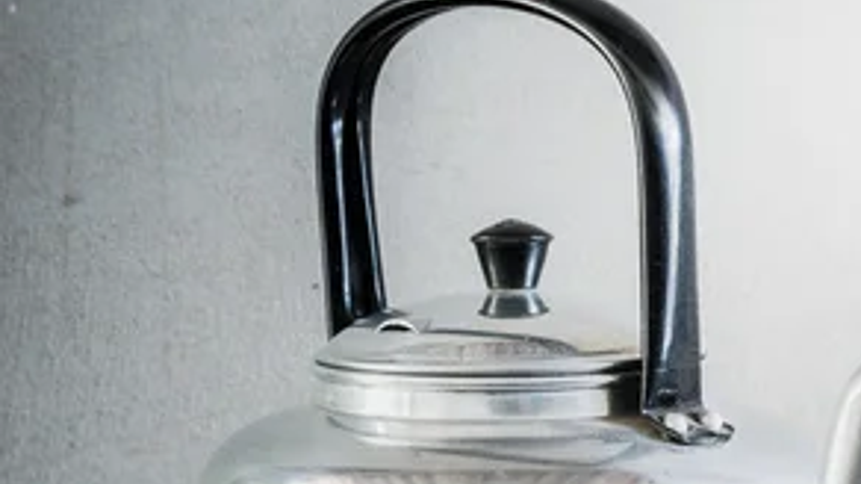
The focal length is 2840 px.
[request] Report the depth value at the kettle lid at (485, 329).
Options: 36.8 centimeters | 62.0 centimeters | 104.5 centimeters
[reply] 104.5 centimeters
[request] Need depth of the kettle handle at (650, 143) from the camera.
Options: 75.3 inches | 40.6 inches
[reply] 40.6 inches
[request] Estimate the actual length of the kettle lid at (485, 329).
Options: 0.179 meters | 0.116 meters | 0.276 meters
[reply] 0.116 meters
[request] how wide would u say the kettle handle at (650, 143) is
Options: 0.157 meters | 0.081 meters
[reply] 0.157 meters
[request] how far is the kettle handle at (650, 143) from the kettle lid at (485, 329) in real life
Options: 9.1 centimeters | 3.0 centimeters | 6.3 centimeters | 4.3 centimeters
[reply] 9.1 centimeters
